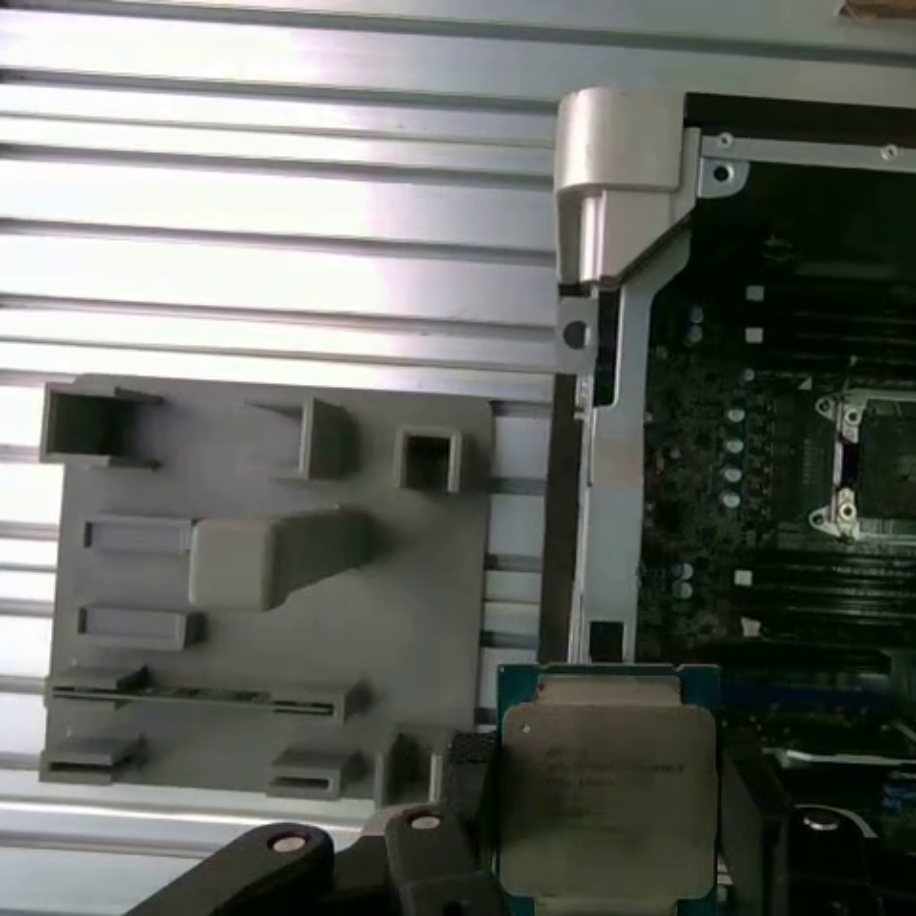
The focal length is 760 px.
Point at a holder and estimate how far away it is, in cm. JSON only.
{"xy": [241, 571], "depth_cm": 24.5}
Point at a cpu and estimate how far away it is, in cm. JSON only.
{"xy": [607, 791], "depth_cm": 14.9}
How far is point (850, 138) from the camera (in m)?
0.22
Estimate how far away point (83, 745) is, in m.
0.37
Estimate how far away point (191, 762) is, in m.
0.38
